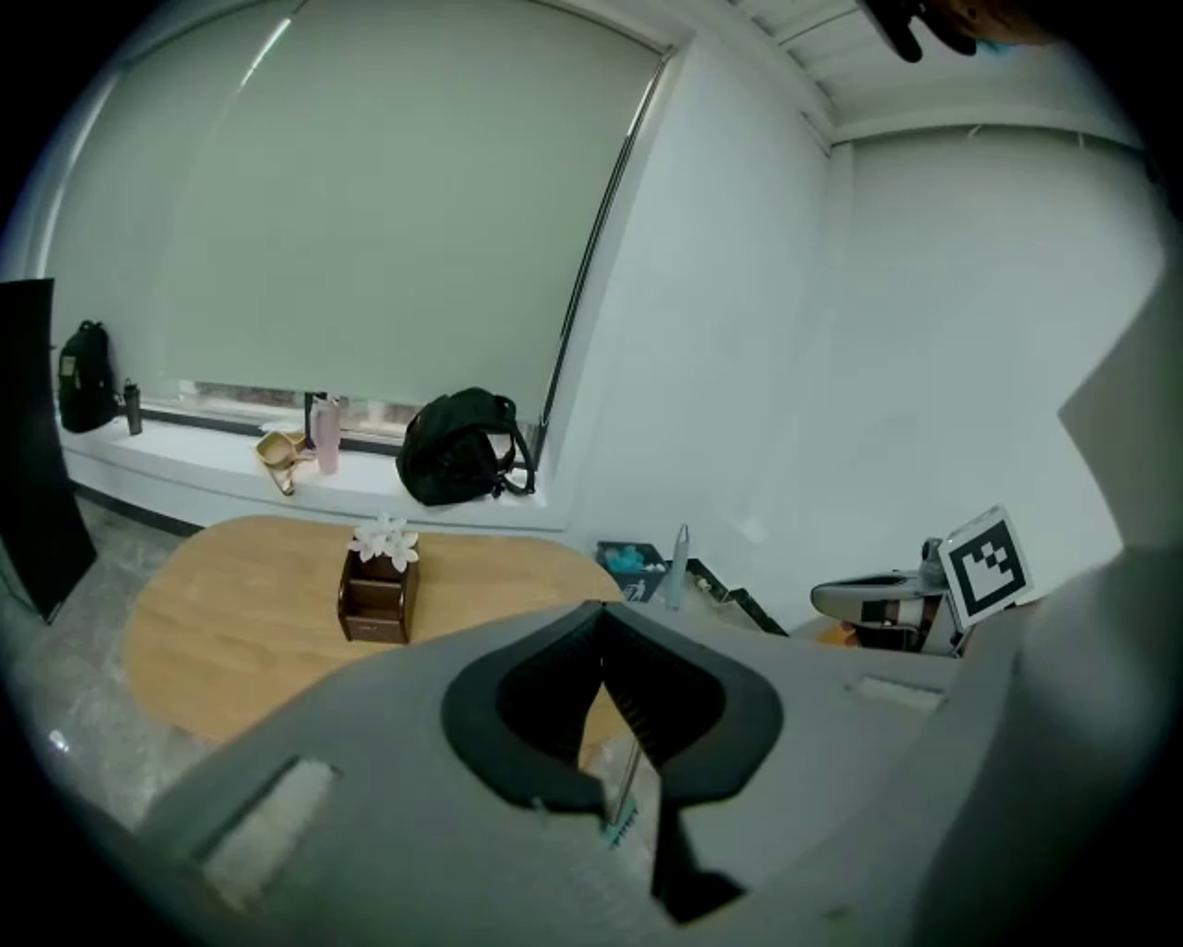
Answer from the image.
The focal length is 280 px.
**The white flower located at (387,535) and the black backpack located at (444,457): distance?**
417mm

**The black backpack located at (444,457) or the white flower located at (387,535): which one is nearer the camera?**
the white flower

